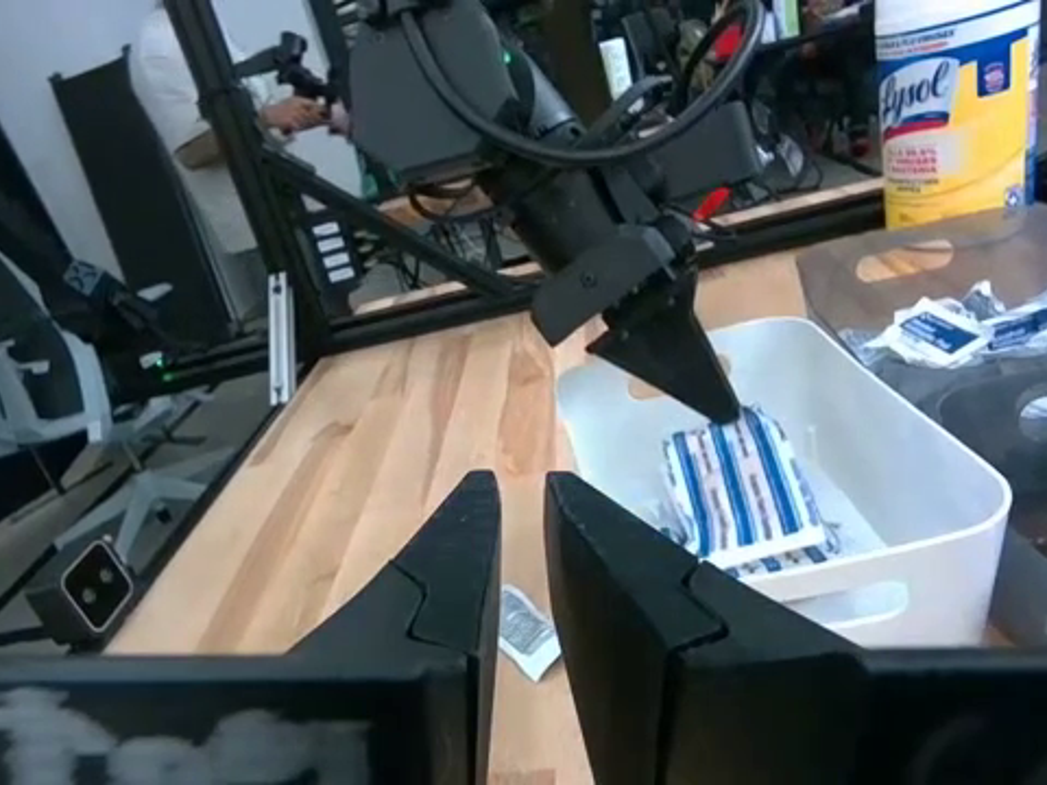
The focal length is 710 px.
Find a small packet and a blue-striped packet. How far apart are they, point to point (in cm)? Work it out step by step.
Small packet: pixel (526, 629), depth ≈ 33.9 cm
Blue-striped packet: pixel (740, 491), depth ≈ 32.9 cm
Offset in the image plane ≈ 11.9 cm
Depth offset = 33.9 − 32.9 = 1.0 cm
Total distance = √(offset in the image plane² + depth offset²) = √(11.9² + 1.0²) = 11.9 cm
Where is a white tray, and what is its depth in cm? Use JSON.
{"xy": [915, 498], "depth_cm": 28.7}
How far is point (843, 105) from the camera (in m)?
3.507
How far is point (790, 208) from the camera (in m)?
0.798
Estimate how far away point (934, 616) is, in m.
0.226
